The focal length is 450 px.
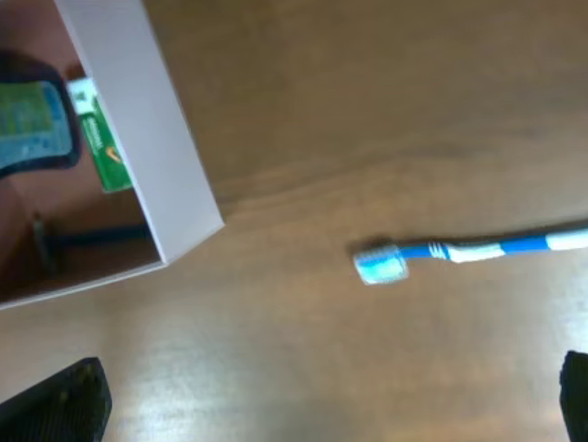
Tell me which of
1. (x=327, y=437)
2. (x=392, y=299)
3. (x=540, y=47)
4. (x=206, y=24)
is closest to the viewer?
(x=540, y=47)

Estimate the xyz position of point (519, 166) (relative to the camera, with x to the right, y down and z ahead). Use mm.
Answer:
(159, -38, 305)

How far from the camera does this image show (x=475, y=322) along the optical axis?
346 millimetres

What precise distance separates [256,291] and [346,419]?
14.3 cm

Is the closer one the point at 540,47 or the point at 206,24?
the point at 540,47

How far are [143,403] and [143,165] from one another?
28.5 centimetres

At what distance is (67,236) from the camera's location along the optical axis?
42.3cm

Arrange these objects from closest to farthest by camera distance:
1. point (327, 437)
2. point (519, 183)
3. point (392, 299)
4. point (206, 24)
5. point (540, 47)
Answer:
point (540, 47)
point (519, 183)
point (206, 24)
point (392, 299)
point (327, 437)

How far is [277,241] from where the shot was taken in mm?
372

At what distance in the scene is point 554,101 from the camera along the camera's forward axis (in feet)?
0.943

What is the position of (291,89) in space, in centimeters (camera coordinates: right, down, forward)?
(-0.1, -9.8, 33.3)

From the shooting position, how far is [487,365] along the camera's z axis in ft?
1.161

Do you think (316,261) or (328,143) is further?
(316,261)

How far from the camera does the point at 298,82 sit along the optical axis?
1.085ft

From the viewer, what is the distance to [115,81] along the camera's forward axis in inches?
11.36

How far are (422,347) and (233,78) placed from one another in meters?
0.262

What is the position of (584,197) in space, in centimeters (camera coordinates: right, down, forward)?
(20.3, -1.6, 29.9)

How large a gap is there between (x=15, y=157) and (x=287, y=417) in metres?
0.313

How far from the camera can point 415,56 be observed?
303mm

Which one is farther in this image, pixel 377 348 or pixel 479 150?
pixel 377 348

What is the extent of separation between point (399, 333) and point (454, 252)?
0.084 metres

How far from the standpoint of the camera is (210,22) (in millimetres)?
335

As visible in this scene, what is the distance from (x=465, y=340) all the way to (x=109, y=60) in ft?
1.073
